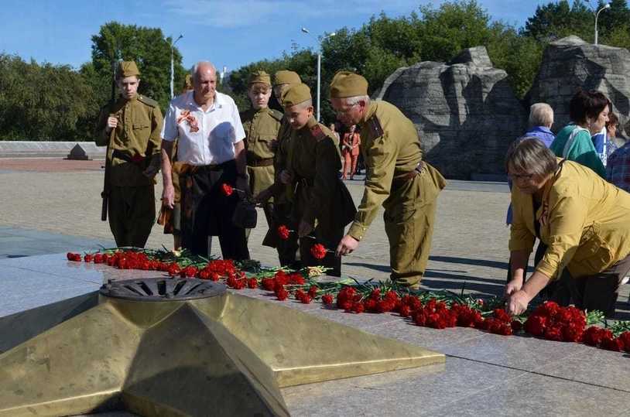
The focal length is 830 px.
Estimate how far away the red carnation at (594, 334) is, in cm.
365.2
